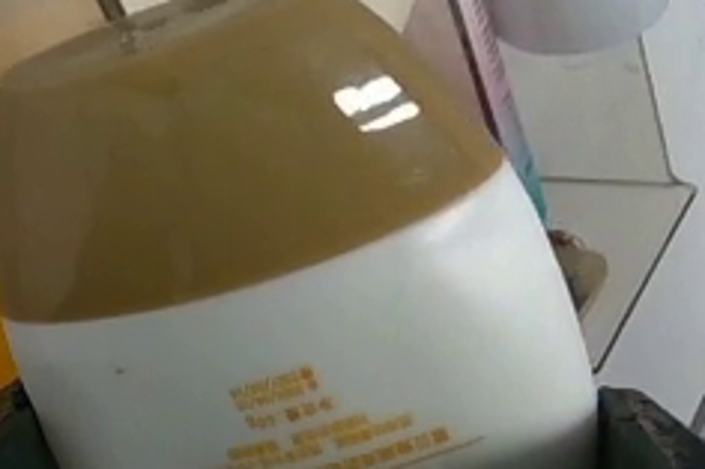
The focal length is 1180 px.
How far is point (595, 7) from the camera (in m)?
0.267
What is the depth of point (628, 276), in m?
0.320
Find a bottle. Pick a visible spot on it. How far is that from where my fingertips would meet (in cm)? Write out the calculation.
Where the fingertips would meet: at (329, 409), depth ≈ 14.9 cm
Bottle: at (291, 324), depth ≈ 11.6 cm
Forward = object depth − fingertip depth = 11.6 − 14.9 = -3.3 cm
Right of the fingertips ≈ -0.3 cm
Down from the fingertips ≈ -1.2 cm
Distance = √(forward² + right² + down²) = √((-3.3)² + (-0.3)² + (-1.2)²) = 3.5 cm
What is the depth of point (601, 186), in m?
0.347
